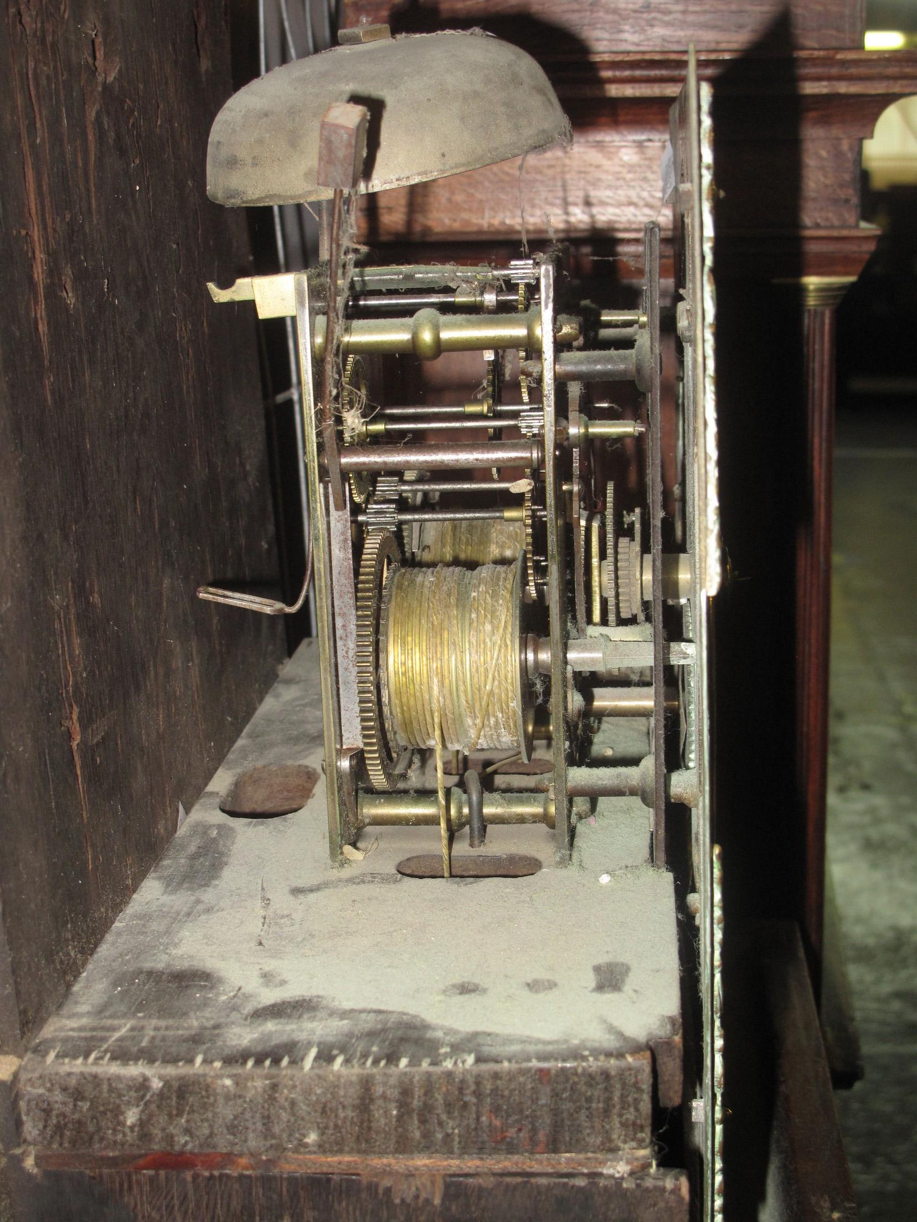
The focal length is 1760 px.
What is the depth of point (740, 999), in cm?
63.4
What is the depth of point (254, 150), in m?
0.442
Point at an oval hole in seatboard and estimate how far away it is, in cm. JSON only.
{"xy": [471, 866], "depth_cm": 48.6}
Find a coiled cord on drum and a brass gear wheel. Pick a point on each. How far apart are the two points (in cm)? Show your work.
Coiled cord on drum: at (451, 658), depth ≈ 47.7 cm
Brass gear wheel: at (372, 662), depth ≈ 47.7 cm
Gap in the image plane ≈ 2.2 cm
Depth gap = 47.7 - 47.7 = 0.0 cm
Distance = sqrt(gap in the image plane^2 + depth gap^2) = sqrt(2.2^2 + 0.0^2) = 2.2 cm
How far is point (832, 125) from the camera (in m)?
0.590
